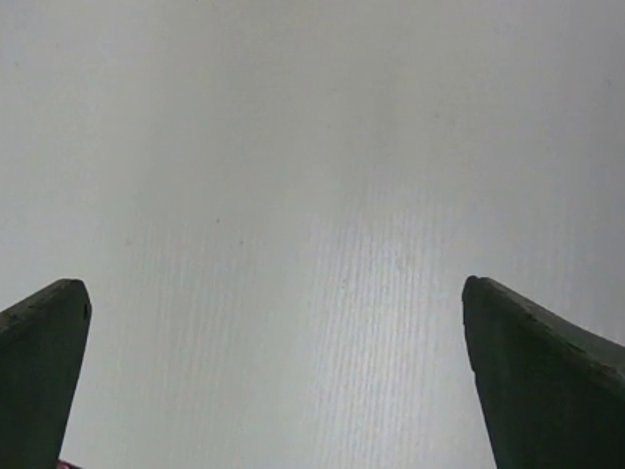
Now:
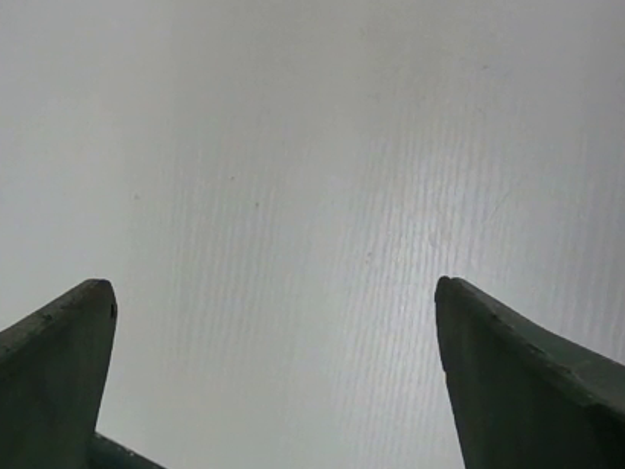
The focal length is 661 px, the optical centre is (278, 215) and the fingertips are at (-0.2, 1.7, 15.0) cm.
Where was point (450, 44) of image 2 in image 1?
[407, 98]
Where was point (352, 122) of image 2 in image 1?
[325, 166]
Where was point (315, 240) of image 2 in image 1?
[295, 271]
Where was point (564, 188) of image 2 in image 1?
[508, 214]
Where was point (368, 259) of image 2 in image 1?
[343, 285]
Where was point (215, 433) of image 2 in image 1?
[204, 459]
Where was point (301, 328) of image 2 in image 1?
[284, 351]
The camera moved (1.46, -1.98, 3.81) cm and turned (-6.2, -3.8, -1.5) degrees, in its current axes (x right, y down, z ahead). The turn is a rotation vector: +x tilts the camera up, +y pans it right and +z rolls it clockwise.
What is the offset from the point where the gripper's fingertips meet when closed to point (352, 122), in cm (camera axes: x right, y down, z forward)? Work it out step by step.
Match in image 1: (325, 166)
Lens distortion: small
Without the rotation = (325, 166) rotated by (6.2, 3.8, 1.5) degrees = (373, 94)
Shift in y = 94 - 122 = -28 px
Pixels from centre = 94 - 215 = -121 px
Depth = (focal length × move down - pixels from centre × move ahead) / shift = (661 × (-1.98) - (-121) × 3.81) / (-28) = (-1308.78 - (-461.01)) / (-28) = -847.77 / (-28) = 30.3 cm
Right of the camera = (x - centre x) × depth / focal length = (352 - 278) × 30.3 / 661 = 3.4 cm
Down from the camera = (y - centre y) × depth / focal length = (122 - 215) × 30.3 / 661 = -4.3 cm
Offset = (right, down, depth) - fingertips = (3.4, -4.3, 30.3) - (-0.2, 1.7, 15.0) = (3.6, -6.0, 15.3) cm
If I closed now, would that point be between the fingertips? no
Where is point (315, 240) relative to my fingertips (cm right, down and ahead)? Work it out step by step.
Match in image 1: (295, 271)
Lens distortion: small
Without the rotation = (295, 271) rotated by (6.2, 3.8, 1.5) degrees = (338, 200)
Shift in y = 200 - 240 = -40 px
Pixels from centre = 200 - 215 = -15 px
Depth = (focal length × move down - pixels from centre × move ahead) / shift = (661 × (-1.98) - (-15) × 3.81) / (-40) = (-1308.78 - (-57.15)) / (-40) = -1251.63 / (-40) = 31.3 cm
Right of the camera = (x - centre x) × depth / focal length = (315 - 278) × 31.3 / 661 = 1.8 cm
Down from the camera = (y - centre y) × depth / focal length = (240 - 215) × 31.3 / 661 = 1.2 cm
Offset = (right, down, depth) - fingertips = (1.8, 1.2, 31.3) - (-0.2, 1.7, 15.0) = (2.0, -0.5, 16.3) cm
If I closed now, would that point be between the fingertips? no
